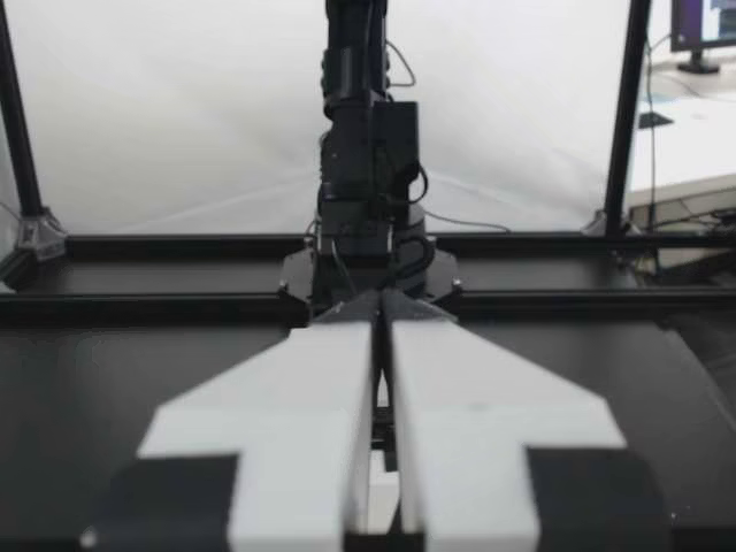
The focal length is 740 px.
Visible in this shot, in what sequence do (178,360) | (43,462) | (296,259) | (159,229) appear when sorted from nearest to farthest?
(43,462), (178,360), (296,259), (159,229)

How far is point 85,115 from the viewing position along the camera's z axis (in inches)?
35.76

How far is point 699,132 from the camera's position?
4.658 feet

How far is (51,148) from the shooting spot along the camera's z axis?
0.93 metres

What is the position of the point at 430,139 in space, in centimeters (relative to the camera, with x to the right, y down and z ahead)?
(5.0, -16.5, 91.5)

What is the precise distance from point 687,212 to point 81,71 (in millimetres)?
833

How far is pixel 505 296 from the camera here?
30.78 inches

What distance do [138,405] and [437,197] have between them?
0.47 m

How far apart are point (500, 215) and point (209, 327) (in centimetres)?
40.5

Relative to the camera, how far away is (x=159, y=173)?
0.94m

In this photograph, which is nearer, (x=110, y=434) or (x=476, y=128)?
(x=110, y=434)

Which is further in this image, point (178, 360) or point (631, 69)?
point (631, 69)

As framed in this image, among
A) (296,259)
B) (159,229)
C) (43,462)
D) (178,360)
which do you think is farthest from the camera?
(159,229)

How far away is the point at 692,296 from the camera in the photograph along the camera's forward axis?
789 millimetres

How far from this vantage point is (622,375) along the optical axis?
26.29 inches

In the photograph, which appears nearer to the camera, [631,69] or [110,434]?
[110,434]

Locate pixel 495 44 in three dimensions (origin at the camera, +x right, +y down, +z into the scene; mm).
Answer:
(123, -269, 863)

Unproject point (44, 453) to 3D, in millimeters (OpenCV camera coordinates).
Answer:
(-273, 143, 577)

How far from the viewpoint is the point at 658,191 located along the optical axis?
1118 millimetres

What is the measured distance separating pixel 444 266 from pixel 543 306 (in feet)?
0.39

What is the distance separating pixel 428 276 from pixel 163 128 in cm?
39.2

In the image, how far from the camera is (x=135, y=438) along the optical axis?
23.37 inches

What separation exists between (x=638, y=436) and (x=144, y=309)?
1.677 feet
